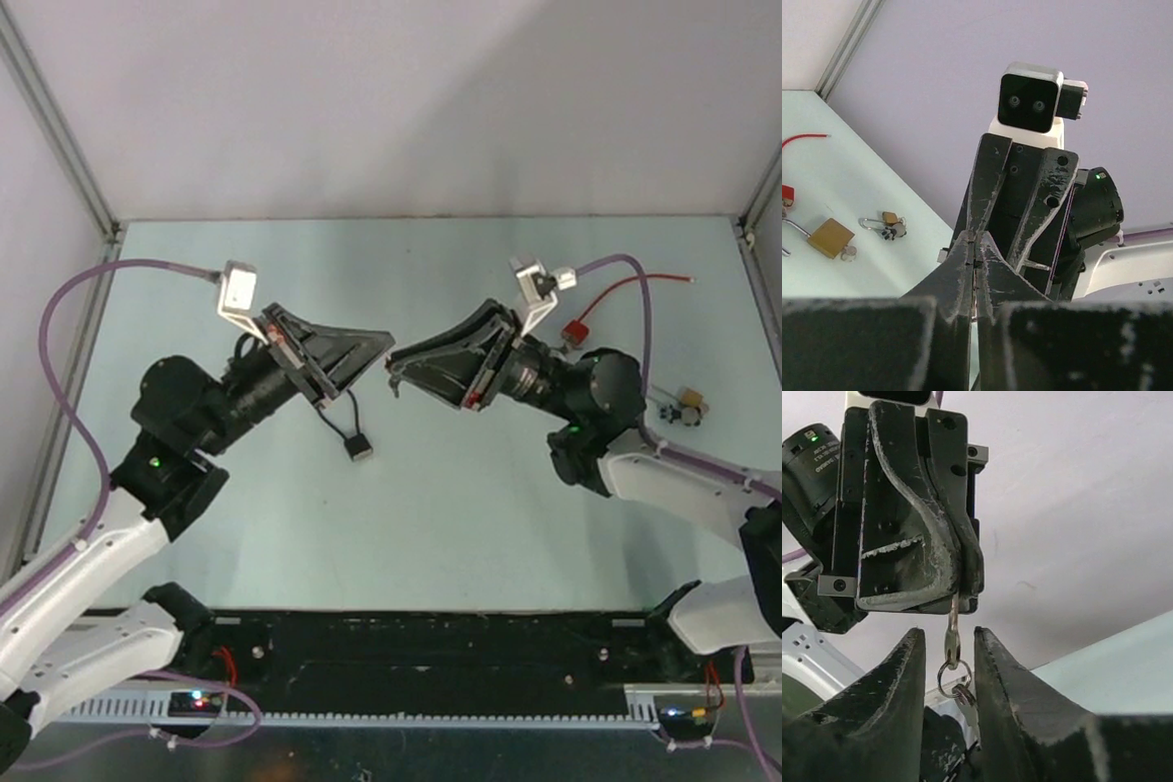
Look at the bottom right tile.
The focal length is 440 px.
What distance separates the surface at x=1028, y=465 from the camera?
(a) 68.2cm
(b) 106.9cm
a
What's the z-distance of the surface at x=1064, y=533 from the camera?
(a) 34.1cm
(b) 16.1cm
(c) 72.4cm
c
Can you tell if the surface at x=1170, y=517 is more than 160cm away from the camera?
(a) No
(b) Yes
a
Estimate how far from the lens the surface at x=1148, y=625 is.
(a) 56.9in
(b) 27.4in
b
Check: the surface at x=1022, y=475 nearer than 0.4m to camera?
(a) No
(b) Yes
a
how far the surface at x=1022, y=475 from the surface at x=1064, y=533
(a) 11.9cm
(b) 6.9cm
a
